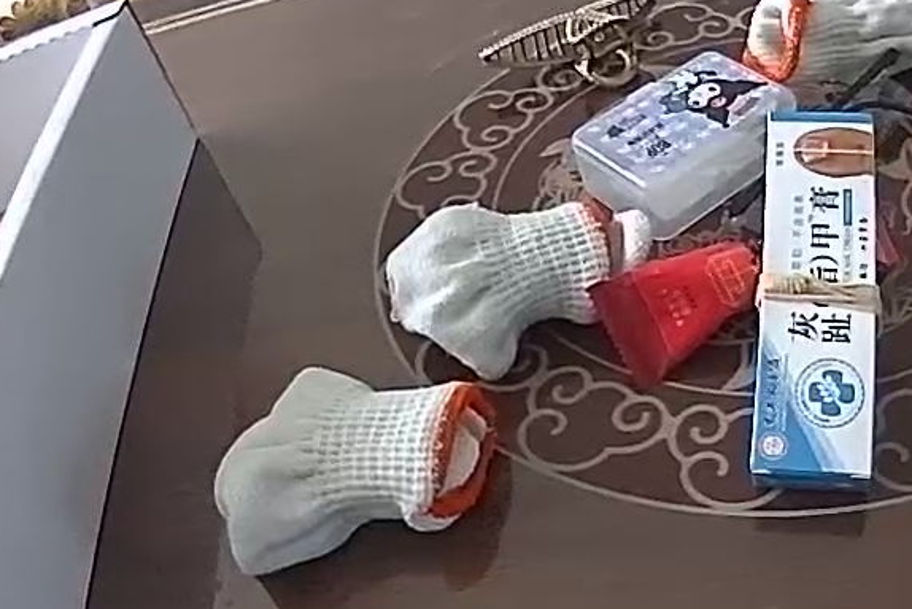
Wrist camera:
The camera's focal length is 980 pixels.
Splitting the photo down the middle, which half would be wrong to throw away if the white cloth seen at (x=826, y=38) is needed, left or right? right
With 12 o'clock as straight ahead, which is closer to the direction of the white cloth seen at (x=826, y=38) for a viewer in front of the camera looking back at it: 3 o'clock or 9 o'clock? 9 o'clock
